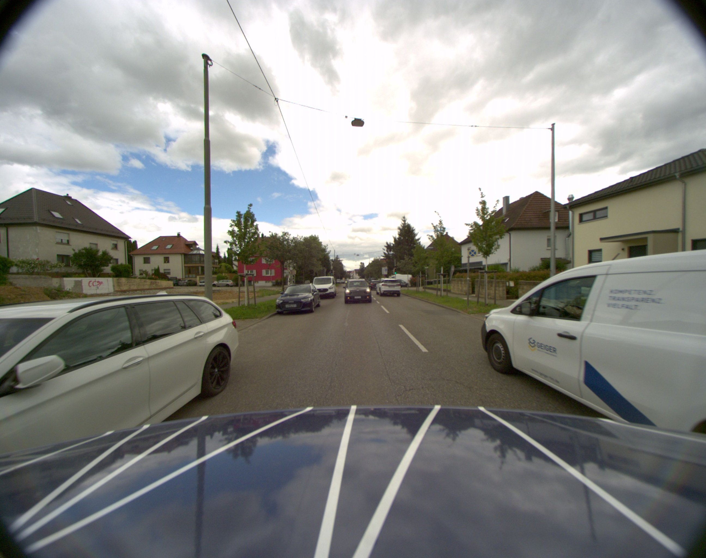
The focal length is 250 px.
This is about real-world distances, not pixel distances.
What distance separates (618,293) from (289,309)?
35.5 ft

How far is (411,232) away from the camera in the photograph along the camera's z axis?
175ft

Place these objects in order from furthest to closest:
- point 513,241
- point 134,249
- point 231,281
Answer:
1. point 134,249
2. point 231,281
3. point 513,241

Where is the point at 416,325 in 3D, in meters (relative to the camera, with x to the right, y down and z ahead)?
(2.22, 1.56, 8.83)

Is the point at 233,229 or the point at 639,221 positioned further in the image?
the point at 639,221

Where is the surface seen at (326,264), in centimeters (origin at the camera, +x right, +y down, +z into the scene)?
(-616, -388, 5590)

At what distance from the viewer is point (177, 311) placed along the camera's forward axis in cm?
328

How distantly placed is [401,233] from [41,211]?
183ft

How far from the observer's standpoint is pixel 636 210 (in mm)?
15328

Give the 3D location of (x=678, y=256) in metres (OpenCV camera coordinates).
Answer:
(17.70, -1.37, 13.56)

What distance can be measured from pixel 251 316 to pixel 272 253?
8778 mm

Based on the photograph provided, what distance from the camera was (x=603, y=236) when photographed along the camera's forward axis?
56.5ft

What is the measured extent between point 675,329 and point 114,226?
55.3 metres

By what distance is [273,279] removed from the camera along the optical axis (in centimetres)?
5785

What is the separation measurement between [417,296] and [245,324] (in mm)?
14698

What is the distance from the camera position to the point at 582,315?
2632 millimetres

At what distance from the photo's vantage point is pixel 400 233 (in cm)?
5659

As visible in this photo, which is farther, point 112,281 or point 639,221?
point 112,281

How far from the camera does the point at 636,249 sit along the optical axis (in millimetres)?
15505

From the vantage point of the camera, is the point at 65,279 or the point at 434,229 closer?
the point at 434,229

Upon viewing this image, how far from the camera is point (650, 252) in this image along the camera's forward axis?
13.5 metres

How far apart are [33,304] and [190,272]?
154 ft

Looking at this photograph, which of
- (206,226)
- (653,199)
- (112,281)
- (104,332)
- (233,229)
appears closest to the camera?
(104,332)
